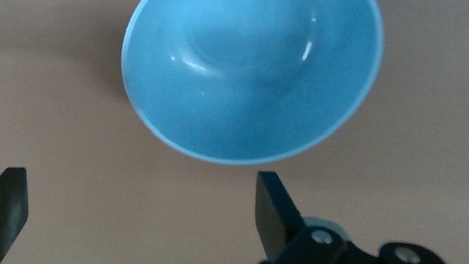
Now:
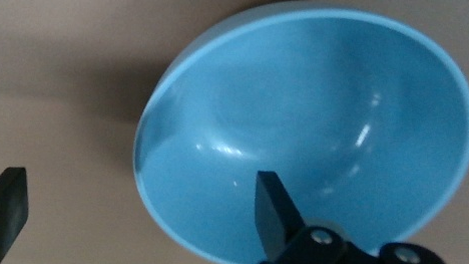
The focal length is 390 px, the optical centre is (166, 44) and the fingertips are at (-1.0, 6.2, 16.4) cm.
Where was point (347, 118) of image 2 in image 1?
[293, 37]
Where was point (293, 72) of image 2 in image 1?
out of view
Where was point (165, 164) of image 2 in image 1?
[147, 72]
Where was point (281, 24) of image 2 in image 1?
out of view
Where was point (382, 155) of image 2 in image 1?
[320, 67]
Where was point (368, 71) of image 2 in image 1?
out of view
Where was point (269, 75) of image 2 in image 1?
[228, 0]
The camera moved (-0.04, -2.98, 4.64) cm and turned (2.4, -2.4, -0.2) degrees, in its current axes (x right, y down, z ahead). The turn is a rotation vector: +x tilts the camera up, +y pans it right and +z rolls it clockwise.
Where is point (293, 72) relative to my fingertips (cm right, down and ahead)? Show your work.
Same point in image 1: out of view, so can't triangulate
Depth by eye ≈ 19.5 cm
Right of the camera = (x - centre x) * depth / focal length = (293 - 166) * 19.5 / 390 = 6.3 cm
Down from the camera = (y - centre y) * depth / focal length = (72 - 44) * 19.5 / 390 = 1.4 cm
Offset = (right, down, depth) - fingertips = (6.3, 1.4, 19.5) - (-1.0, 6.2, 16.4) = (7.3, -4.8, 3.1) cm
Would closing now pinch that exact spot? no
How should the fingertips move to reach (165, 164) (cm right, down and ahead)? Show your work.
Same point in image 1: (147, 72)
Lens distortion: small
Without the rotation = (147, 72) rotated by (-2.4, 2.4, 0.2) degrees = (163, 88)
Shift in y = 88 - 164 = -76 px
Pixels from centre = 88 - 44 = 44 px
Depth = (focal length * move down - pixels from centre * move ahead) / shift = (390 * (-2.98) - 44 * 4.64) / (-76) = (-1162.2 - 204.16) / (-76) = -1366.36 / (-76) = 18.0 cm
Right of the camera = (x - centre x) * depth / focal length = (165 - 166) * 18.0 / 390 = 0.0 cm
Down from the camera = (y - centre y) * depth / focal length = (164 - 44) * 18.0 / 390 = 5.5 cm
Offset = (right, down, depth) - fingertips = (0.0, 5.5, 18.0) - (-1.0, 6.2, 16.4) = (1.0, -0.7, 1.6) cm
Would closing now pinch that exact spot? no
